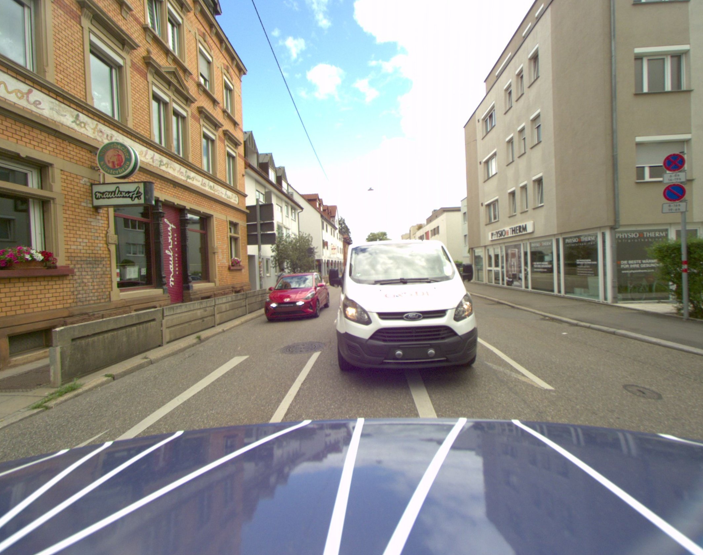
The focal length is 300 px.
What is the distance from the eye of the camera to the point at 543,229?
12.7m

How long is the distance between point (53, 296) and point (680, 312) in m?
13.4

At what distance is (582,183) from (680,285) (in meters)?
4.86

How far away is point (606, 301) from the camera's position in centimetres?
970

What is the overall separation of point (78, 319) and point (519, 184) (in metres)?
17.0

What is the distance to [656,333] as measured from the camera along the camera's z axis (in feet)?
20.5

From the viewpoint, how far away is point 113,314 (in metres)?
7.24

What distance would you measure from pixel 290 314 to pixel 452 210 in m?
50.1

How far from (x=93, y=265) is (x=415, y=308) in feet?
23.7

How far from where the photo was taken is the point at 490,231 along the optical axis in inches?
726

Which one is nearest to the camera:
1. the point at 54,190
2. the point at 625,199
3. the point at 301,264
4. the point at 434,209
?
the point at 54,190

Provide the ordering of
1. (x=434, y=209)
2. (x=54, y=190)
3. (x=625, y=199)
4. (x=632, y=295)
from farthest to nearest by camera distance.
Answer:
(x=434, y=209), (x=632, y=295), (x=625, y=199), (x=54, y=190)

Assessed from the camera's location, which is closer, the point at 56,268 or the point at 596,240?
the point at 56,268

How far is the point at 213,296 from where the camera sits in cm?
1164

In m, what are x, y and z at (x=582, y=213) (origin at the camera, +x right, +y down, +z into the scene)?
(8.17, -2.25, 10.32)

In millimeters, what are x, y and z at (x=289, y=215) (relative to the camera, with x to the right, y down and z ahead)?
(-6268, -6254, 30492)

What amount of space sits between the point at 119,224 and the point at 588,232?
14314 mm

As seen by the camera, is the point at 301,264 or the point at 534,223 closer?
the point at 534,223

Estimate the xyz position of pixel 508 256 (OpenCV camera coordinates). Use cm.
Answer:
(880, -118, 1659)

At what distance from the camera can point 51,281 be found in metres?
5.85

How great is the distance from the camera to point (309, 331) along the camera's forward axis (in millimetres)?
8255

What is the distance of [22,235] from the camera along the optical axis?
5771 mm

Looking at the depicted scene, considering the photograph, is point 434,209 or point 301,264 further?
point 434,209
